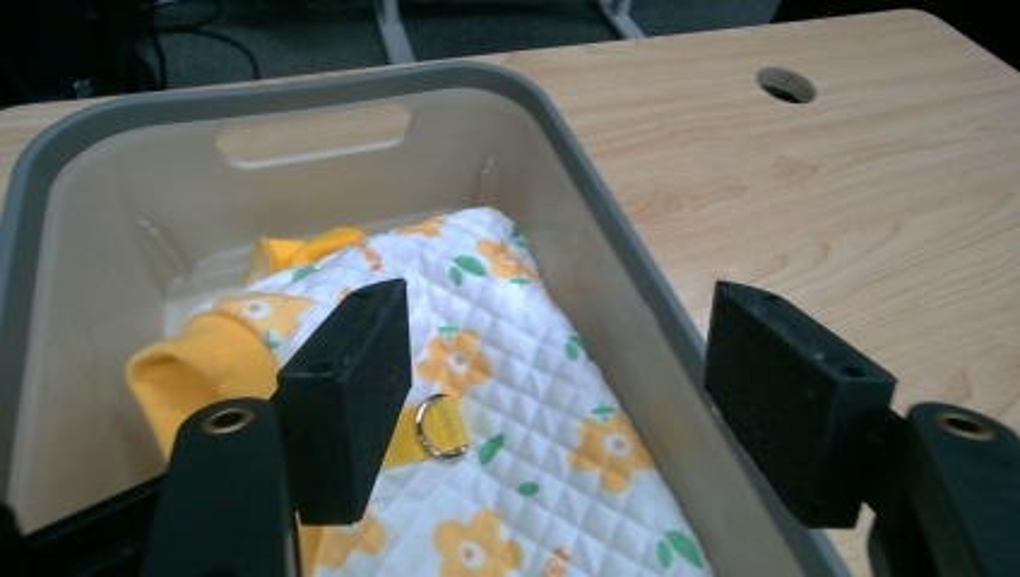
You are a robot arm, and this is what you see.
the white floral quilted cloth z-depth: 19 cm
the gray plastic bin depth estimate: 22 cm
